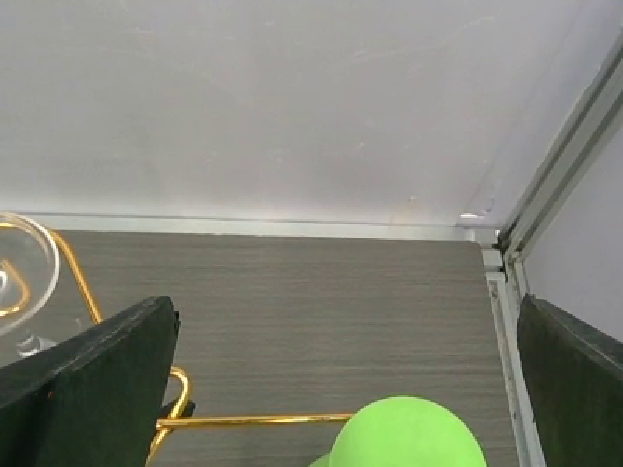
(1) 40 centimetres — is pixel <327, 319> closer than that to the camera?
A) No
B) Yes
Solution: A
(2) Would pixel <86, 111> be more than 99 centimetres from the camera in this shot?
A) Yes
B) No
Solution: B
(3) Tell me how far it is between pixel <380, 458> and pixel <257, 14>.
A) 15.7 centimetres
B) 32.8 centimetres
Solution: B
